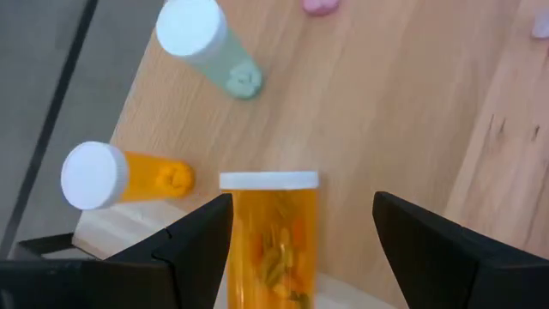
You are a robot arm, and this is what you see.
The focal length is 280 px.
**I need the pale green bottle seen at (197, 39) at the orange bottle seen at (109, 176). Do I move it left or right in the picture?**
left

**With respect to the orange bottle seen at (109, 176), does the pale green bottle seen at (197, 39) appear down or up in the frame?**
up

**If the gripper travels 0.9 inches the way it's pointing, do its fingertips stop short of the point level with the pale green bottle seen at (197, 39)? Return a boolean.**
False

